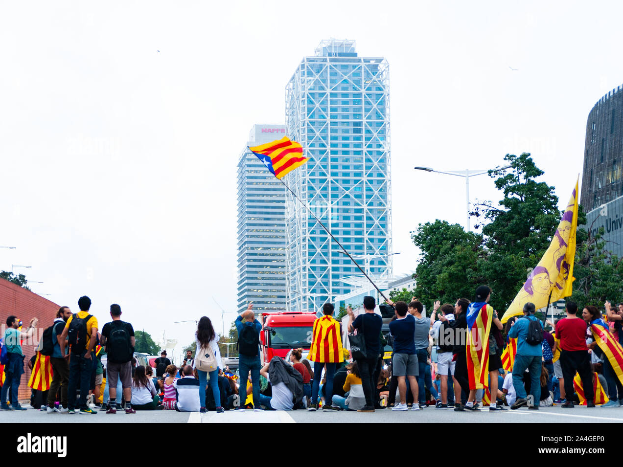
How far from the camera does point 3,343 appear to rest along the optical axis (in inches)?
621

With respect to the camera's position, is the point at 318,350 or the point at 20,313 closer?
the point at 318,350

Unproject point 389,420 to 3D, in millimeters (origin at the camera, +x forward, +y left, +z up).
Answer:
(10157, -992, -2373)

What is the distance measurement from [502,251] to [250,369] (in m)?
21.6

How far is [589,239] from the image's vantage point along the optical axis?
3473 centimetres

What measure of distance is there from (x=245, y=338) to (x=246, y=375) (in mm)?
790

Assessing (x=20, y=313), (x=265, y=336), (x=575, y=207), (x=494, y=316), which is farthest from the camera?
(x=20, y=313)

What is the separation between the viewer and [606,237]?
253 ft

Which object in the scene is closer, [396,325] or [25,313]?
[396,325]

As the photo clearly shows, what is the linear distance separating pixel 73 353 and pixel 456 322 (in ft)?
20.0

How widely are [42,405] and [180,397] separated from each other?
387cm

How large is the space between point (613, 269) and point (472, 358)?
2479 centimetres

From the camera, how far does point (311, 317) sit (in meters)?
26.8

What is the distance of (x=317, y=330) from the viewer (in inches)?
544

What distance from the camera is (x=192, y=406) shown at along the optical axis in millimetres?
13615

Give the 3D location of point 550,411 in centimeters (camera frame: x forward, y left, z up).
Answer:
(1176, -351, -262)

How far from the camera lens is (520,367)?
42.3ft

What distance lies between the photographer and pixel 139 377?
601 inches

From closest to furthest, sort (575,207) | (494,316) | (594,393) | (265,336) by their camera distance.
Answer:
(494,316)
(594,393)
(575,207)
(265,336)

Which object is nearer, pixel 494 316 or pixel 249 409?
pixel 494 316

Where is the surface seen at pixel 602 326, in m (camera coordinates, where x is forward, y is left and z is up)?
(14.55, -5.28, -1.70)
